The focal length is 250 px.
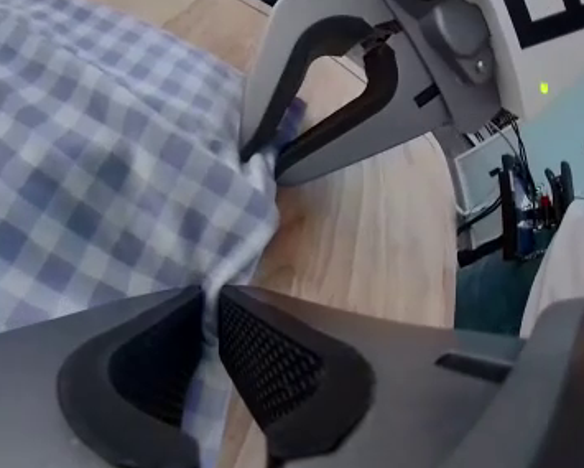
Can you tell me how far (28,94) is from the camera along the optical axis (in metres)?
0.055

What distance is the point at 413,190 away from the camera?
0.913 feet

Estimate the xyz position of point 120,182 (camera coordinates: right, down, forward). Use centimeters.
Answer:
(-7.4, -2.0, 9.0)

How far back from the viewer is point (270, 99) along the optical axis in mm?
114

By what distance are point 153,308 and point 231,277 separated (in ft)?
0.152

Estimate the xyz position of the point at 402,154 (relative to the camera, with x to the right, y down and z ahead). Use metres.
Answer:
(0.132, -0.086, 0.288)

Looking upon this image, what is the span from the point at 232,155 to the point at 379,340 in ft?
0.338

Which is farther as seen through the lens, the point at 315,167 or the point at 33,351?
the point at 315,167

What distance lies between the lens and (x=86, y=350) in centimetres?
4.9

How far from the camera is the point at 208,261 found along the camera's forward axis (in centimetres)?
12.1

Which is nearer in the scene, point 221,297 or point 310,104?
point 221,297

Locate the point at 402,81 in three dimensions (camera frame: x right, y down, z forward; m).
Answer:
(0.058, -0.068, 0.108)

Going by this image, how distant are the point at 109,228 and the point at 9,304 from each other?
0.193ft

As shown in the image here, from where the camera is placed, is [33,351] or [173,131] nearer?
[33,351]

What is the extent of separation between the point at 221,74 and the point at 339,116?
86mm

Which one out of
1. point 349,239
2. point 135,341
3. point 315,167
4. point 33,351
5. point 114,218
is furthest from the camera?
point 349,239

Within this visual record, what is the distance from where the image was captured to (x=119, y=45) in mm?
99

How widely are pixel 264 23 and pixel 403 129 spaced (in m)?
0.212

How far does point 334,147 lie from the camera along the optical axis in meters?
0.127

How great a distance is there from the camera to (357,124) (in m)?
0.121

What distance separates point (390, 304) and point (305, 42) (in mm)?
189

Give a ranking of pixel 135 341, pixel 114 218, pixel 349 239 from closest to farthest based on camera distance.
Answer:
pixel 135 341, pixel 114 218, pixel 349 239

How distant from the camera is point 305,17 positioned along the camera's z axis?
92 millimetres
